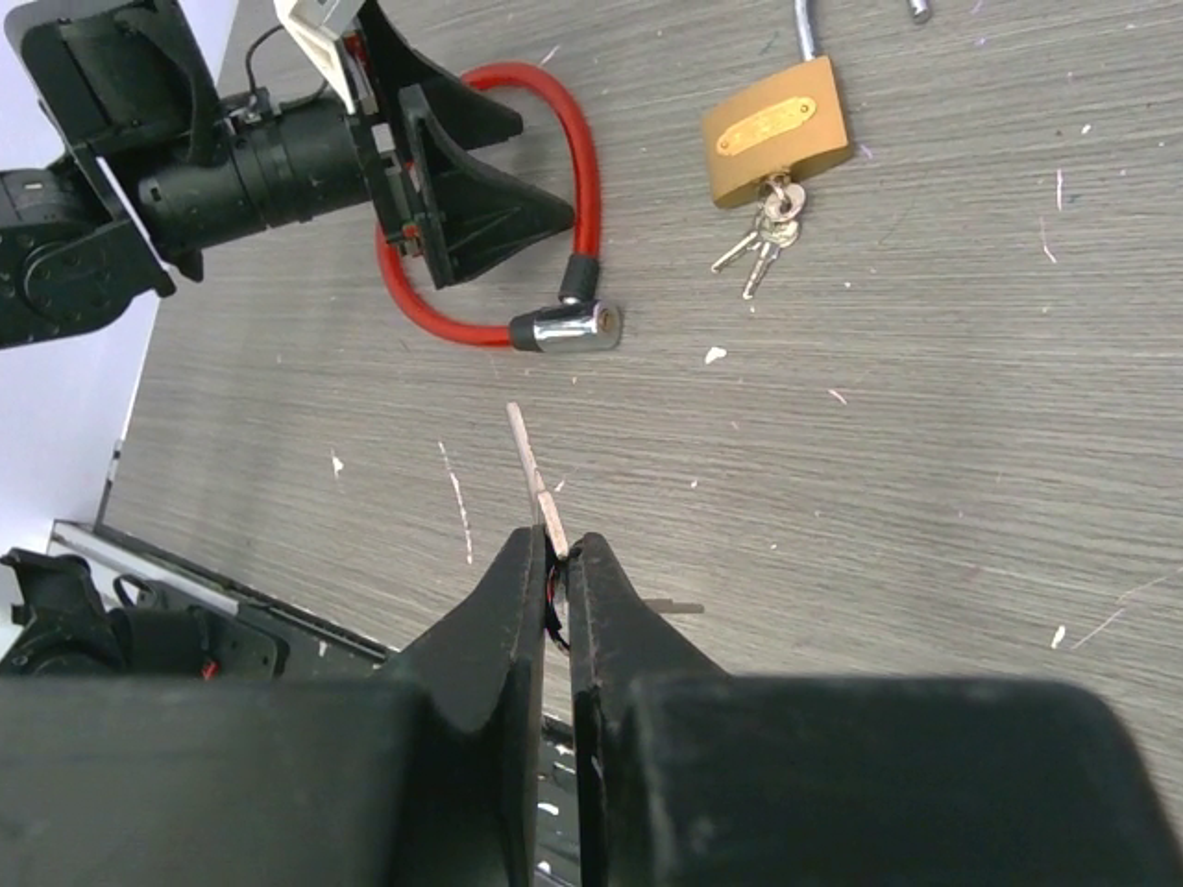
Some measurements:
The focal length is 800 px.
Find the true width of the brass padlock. 6.4 centimeters.
